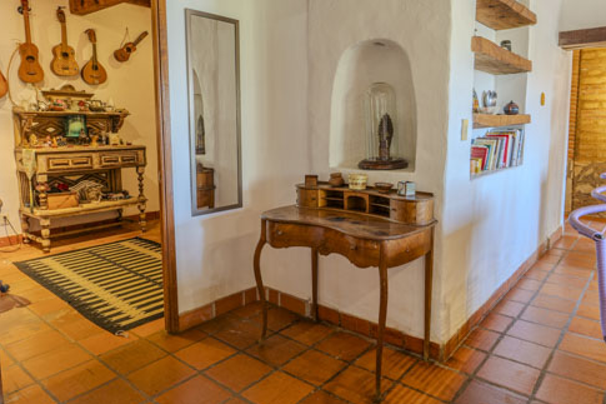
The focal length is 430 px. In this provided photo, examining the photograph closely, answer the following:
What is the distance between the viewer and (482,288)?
9.31 feet

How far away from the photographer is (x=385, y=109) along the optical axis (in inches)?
104

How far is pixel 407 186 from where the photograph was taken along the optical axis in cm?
222

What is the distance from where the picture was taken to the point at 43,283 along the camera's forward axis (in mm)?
3636

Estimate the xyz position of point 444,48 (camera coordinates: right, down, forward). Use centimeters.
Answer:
(72, -78, 209)

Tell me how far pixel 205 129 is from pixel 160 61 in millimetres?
500

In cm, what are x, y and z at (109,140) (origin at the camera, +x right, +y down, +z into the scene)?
(-219, -71, 497)

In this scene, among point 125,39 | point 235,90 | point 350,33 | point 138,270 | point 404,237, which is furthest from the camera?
point 125,39

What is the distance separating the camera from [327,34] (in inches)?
99.8

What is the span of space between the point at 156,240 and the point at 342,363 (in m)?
3.02

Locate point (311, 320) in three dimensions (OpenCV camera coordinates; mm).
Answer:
(65, 774, 2887)

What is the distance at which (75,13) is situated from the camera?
15.5ft

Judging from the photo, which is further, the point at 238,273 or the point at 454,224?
the point at 238,273

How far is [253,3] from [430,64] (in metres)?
1.39

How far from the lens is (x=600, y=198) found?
2.06 m

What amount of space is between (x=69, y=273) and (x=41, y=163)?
121 centimetres

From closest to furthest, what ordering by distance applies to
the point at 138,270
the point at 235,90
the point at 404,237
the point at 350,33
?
the point at 404,237 → the point at 350,33 → the point at 235,90 → the point at 138,270

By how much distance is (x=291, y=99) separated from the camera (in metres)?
2.80

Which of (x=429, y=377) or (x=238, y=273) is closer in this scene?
(x=429, y=377)

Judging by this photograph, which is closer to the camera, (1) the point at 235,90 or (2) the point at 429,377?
(2) the point at 429,377

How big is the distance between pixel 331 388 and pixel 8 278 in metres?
3.05

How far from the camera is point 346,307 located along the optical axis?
2.72 m

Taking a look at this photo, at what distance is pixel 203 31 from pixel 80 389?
2.07m
